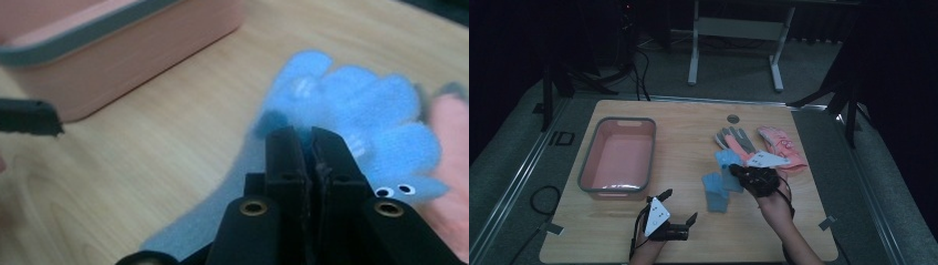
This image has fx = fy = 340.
* **farthest of the spot at pixel (3,44) and the spot at pixel (329,140):** The spot at pixel (3,44)
* **lens-to-spot at pixel (274,172) distance:** 0.08 m
* **less depth (the spot at pixel (5,67) vs the spot at pixel (171,17)):** The spot at pixel (5,67)
* **straight-line distance the spot at pixel (5,67) to the spot at pixel (431,33):** 0.44 m
* **range to the spot at pixel (431,33):** 0.40 m
